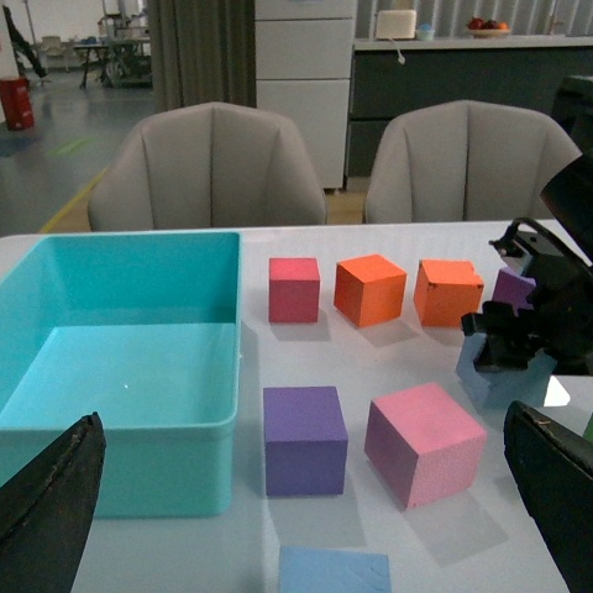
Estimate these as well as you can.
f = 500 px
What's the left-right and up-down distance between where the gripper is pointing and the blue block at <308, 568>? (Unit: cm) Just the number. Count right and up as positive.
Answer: (2.5, -19.0)
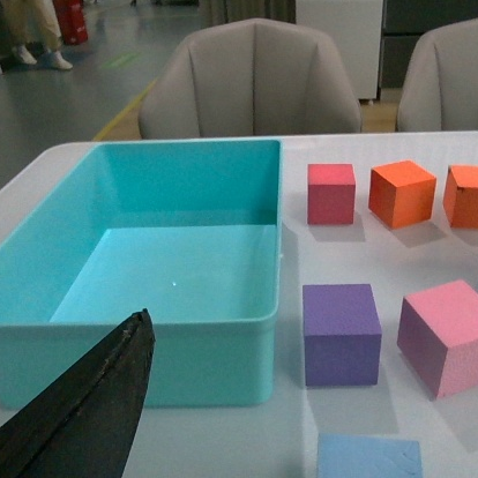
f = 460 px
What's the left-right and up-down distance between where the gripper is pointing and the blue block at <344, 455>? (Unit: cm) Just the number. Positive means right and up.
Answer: (2.6, -19.0)
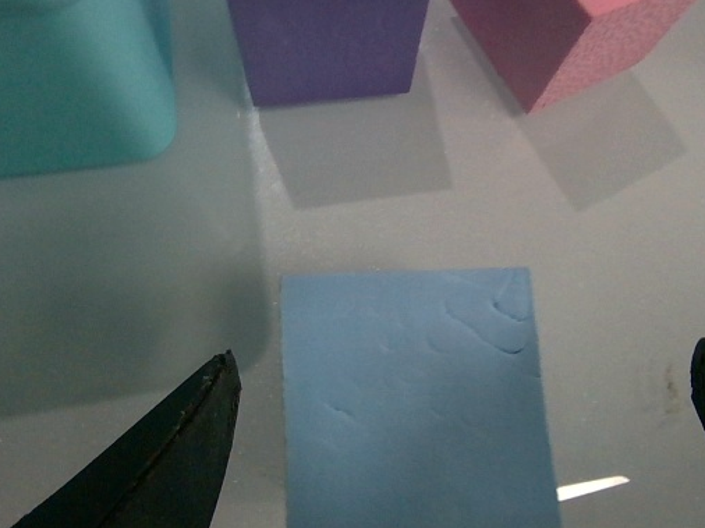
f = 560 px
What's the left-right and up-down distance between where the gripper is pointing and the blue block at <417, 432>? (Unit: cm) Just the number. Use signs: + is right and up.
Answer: (-0.5, -2.9)
